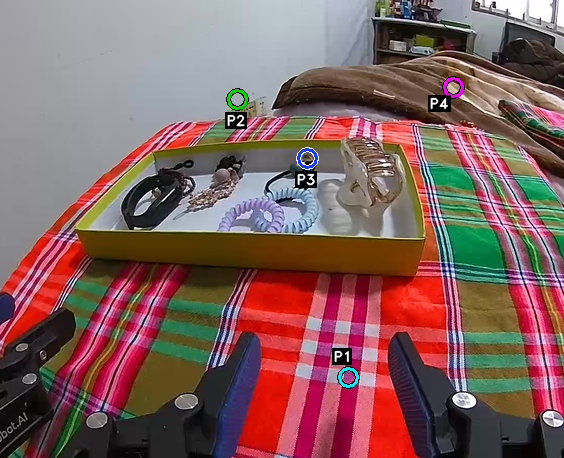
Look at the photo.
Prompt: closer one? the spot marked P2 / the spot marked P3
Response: In the depth comparison of the spot marked P2 and the spot marked P3, the closer one is the spot marked P3.

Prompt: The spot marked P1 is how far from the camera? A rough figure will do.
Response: The spot marked P1 is at a depth of 6 inches.

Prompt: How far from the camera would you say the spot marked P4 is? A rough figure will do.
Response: The camera's distance to the spot marked P4 comes out to 25 inches.

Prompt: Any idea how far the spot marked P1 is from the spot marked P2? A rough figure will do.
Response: From the spot marked P1 to the spot marked P2 it is 50 inches.

